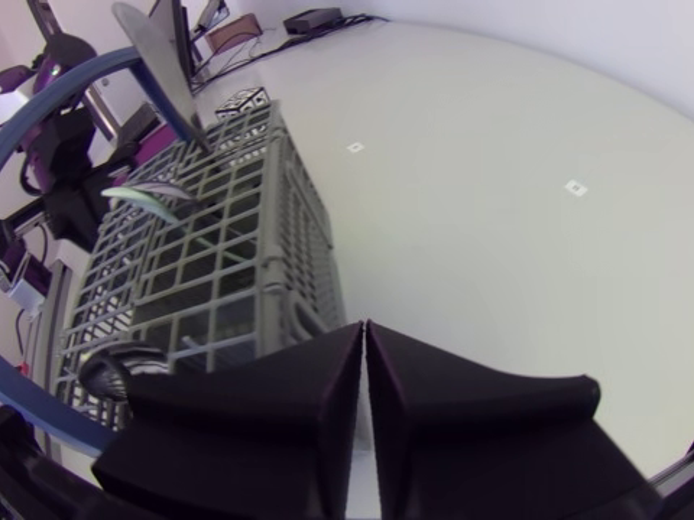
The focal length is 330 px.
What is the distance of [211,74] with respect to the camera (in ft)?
3.06

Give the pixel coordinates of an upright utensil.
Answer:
[158, 51]

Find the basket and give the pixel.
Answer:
[210,260]

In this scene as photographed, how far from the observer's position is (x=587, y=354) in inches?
6.18

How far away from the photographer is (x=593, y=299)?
6.84 inches

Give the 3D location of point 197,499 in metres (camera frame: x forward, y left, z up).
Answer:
(0.031, 0.020, -0.031)

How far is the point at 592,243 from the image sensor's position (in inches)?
7.72

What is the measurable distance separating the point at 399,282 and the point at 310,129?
0.915 feet

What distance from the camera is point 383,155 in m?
0.33

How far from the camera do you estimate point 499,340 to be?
0.18 metres

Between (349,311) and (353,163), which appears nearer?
(349,311)

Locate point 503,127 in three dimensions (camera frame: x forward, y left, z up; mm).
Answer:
(301, -166, 140)

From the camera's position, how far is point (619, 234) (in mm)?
189

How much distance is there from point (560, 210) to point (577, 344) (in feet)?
0.38

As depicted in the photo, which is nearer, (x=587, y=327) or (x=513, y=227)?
(x=587, y=327)

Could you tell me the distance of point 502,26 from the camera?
17.20 inches

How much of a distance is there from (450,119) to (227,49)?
4.463 ft

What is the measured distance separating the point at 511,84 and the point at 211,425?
0.46m

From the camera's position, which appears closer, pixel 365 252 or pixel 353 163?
pixel 365 252
